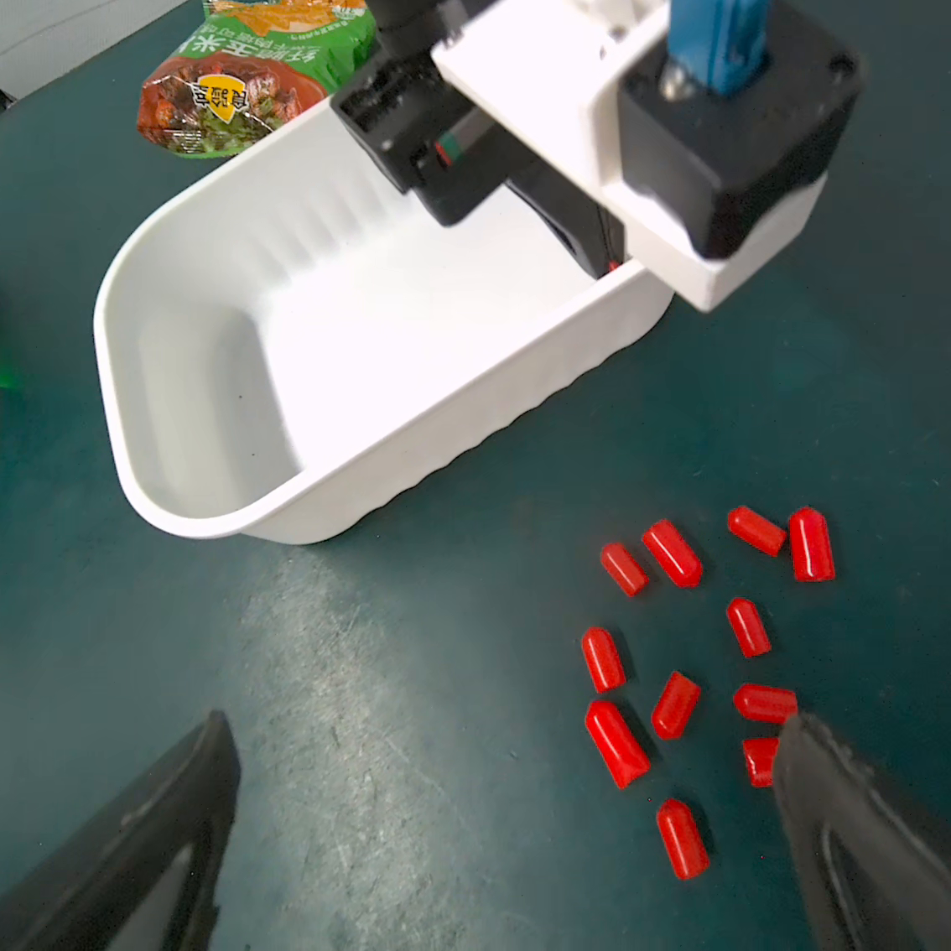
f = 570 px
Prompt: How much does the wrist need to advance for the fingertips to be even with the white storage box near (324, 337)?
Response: 9.1 in.

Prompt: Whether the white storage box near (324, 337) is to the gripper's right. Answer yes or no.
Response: No.

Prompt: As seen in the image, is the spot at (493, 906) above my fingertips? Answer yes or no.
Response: No.

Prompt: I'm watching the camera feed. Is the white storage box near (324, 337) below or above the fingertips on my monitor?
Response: Above.

